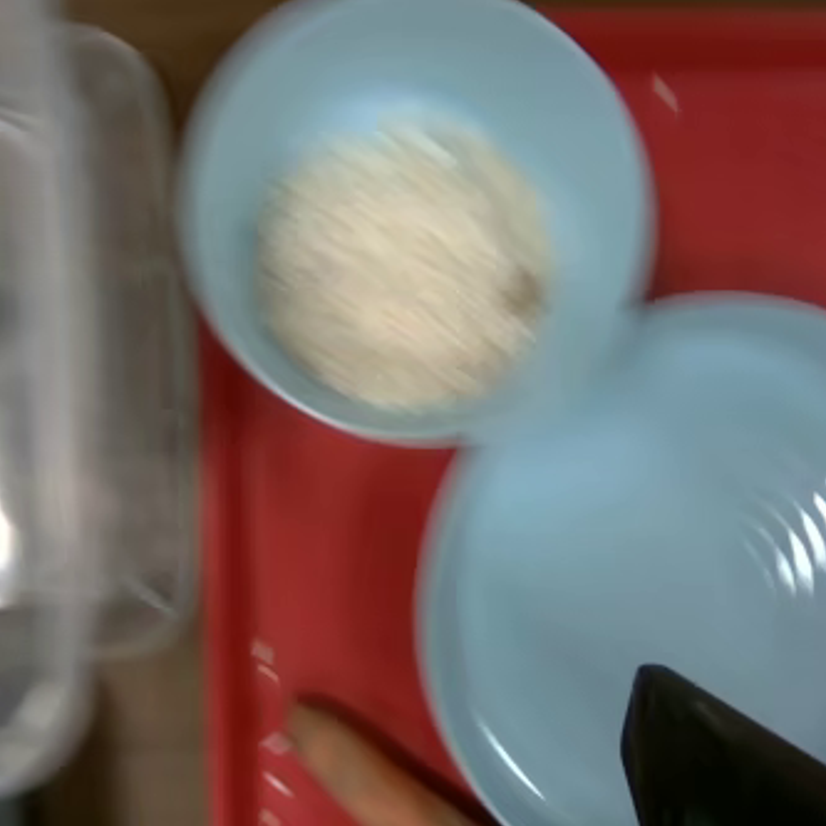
<question>Compared to the light blue plate @ x=747, y=532, does the rice lie to the left or the right in this wrist-camera image?</question>
<answer>left</answer>
<question>If you start at the rice and move toward the light blue plate @ x=747, y=532 in the picture, do you go down or up?</question>
<answer>down</answer>
